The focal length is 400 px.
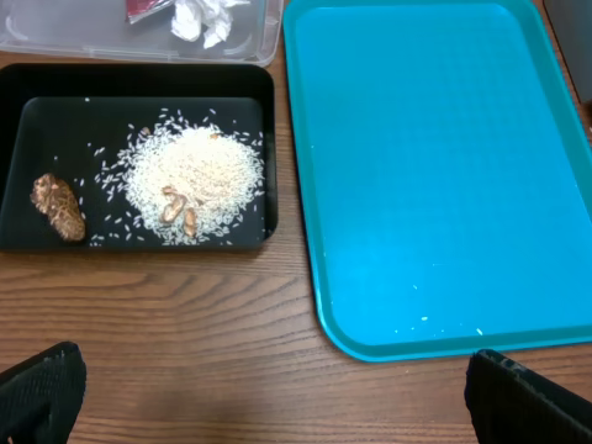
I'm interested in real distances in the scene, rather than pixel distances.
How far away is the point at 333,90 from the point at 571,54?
0.948ft

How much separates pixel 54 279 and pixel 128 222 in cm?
8.0

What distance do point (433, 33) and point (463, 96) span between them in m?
0.091

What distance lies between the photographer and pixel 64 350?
0.085 meters

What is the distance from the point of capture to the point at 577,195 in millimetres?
423

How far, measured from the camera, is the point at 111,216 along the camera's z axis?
366 millimetres

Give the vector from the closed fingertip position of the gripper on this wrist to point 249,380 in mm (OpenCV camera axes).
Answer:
(-34, 99, 239)

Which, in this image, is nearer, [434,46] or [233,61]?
[233,61]

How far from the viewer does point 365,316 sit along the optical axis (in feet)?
1.183

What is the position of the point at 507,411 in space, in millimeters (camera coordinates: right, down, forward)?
(42, 38, 81)

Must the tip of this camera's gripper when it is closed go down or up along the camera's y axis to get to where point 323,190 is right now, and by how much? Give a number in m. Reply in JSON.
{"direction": "up", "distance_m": 0.065}

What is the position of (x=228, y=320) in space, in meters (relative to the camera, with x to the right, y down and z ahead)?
(-0.059, 0.086, 0.349)

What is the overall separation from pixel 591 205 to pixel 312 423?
35.0cm

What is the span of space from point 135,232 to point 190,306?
0.283ft

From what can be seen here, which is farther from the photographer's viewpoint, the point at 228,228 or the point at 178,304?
the point at 228,228

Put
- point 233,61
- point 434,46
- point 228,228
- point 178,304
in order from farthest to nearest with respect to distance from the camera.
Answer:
point 434,46 > point 233,61 > point 228,228 > point 178,304

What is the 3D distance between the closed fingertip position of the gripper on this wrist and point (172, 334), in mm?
273

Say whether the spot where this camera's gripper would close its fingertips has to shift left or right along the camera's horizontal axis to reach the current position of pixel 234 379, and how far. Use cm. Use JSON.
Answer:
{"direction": "left", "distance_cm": 4.6}

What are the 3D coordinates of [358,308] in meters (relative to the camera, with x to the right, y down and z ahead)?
(0.055, 0.078, 0.363)

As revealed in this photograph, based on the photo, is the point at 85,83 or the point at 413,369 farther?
the point at 85,83

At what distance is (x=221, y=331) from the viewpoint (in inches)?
13.59

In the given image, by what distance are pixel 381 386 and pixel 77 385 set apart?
0.984 feet

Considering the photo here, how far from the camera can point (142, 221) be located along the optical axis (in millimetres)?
367

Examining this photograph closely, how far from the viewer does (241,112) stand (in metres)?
0.417

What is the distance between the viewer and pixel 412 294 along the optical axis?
0.372 meters

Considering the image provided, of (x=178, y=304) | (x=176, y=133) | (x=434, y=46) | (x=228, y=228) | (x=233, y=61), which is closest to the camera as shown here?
(x=178, y=304)

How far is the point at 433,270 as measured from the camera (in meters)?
0.381
